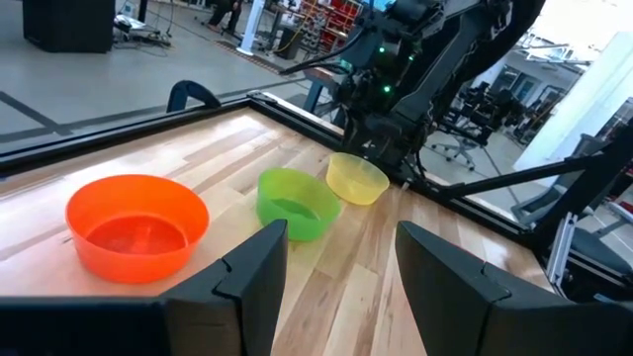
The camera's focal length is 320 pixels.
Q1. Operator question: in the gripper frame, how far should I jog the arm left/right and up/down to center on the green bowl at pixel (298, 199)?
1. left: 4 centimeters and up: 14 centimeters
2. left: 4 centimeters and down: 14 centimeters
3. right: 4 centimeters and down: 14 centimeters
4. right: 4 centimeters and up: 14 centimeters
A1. 2. left: 4 centimeters and down: 14 centimeters

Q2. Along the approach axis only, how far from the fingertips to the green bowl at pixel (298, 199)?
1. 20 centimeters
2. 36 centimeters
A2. 2. 36 centimeters

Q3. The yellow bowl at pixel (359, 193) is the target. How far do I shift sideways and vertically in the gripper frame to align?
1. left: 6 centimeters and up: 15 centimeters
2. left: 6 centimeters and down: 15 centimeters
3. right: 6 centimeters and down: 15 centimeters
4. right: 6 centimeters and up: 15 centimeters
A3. 3. right: 6 centimeters and down: 15 centimeters

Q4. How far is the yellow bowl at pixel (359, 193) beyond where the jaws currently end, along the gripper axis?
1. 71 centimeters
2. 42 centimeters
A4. 2. 42 centimeters

